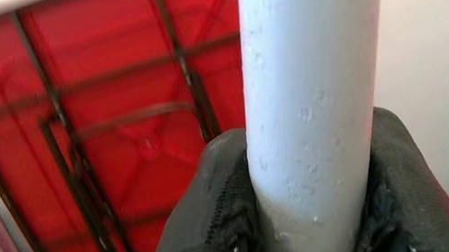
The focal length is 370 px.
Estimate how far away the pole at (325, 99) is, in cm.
6.1
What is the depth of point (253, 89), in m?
0.06
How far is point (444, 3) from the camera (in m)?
0.91
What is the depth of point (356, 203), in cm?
6.5
